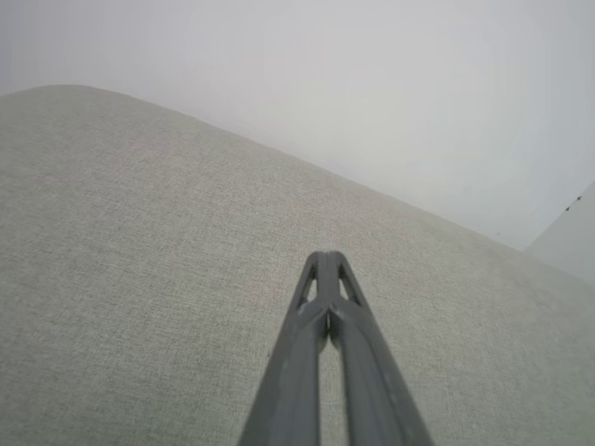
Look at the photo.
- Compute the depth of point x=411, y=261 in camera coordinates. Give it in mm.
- That's 338 mm.
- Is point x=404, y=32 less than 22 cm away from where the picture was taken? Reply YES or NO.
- NO
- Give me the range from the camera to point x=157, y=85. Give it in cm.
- Maybe 57.9 cm.
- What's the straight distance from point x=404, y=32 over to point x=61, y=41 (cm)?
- 59.8 cm or so.
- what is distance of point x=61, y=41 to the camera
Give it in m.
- Looks like 0.544 m.
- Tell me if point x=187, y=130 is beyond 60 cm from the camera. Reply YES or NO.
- NO
